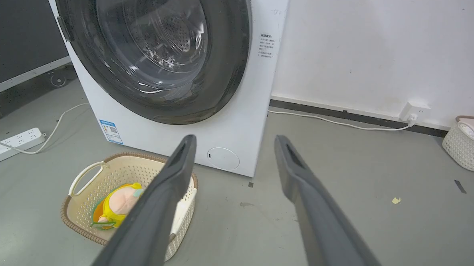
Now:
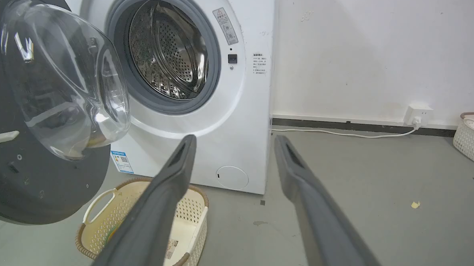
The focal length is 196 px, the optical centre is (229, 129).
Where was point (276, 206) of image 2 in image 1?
[264, 189]
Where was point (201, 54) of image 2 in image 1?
[201, 22]
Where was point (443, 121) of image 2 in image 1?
[437, 121]
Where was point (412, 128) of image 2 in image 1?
[406, 124]
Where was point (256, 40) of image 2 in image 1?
[267, 19]
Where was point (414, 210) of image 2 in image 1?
[394, 205]
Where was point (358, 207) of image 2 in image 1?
[342, 197]
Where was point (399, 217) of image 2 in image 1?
[378, 210]
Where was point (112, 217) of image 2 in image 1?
[99, 189]
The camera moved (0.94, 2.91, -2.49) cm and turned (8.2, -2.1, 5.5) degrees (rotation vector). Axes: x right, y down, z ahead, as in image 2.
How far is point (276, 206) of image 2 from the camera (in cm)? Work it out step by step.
Same point in image 1: (264, 189)
Lens distortion: small
Corrected for the turn = (264, 189) rotated by (-8.2, 2.1, -5.5) degrees = (281, 218)
Parallax in y = 218 − 206 = 12 px
Pixels from centre = 218 − 129 = 89 px
Depth = (focal length × move down − pixels from centre × move ahead) ÷ parallax = (196 × 2.91 − 89 × (-2.49)) ÷ 12 = (570.36 − (-221.61)) ÷ 12 = 791.97 ÷ 12 = 66.0 cm
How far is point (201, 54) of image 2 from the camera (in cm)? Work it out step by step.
Same point in image 1: (201, 22)
Lens distortion: small
Corrected for the turn = (201, 22) rotated by (-8.2, 2.1, -5.5) degrees = (202, 59)
Parallax in y = 59 − 54 = 5 px, too small to triangulate
Estimated depth ≈ 84.4 cm
